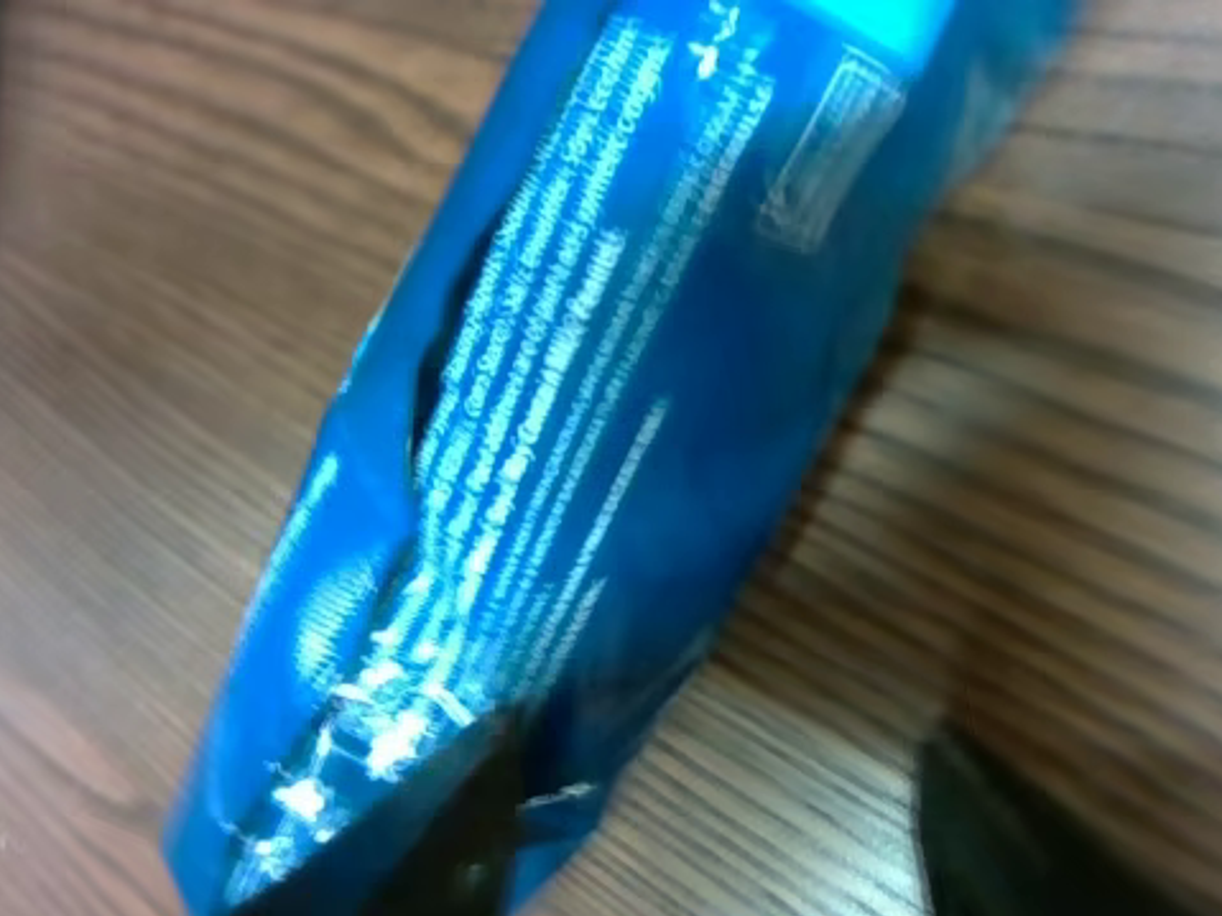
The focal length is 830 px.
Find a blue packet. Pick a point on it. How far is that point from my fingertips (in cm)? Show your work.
Where the fingertips would meet: pixel (710, 759), depth ≈ 9.5 cm
Blue packet: pixel (613, 353), depth ≈ 7.6 cm
Forward = object depth - fingertip depth = 7.6 - 9.5 = -1.9 cm
Right of the fingertips ≈ -0.9 cm
Down from the fingertips ≈ -4.4 cm
Distance = √(forward² + right² + down²) = √((-1.9)² + (-0.9)² + (-4.4)²) = 4.9 cm
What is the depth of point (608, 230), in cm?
7.3
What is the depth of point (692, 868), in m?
0.120
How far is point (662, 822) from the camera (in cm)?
12.1
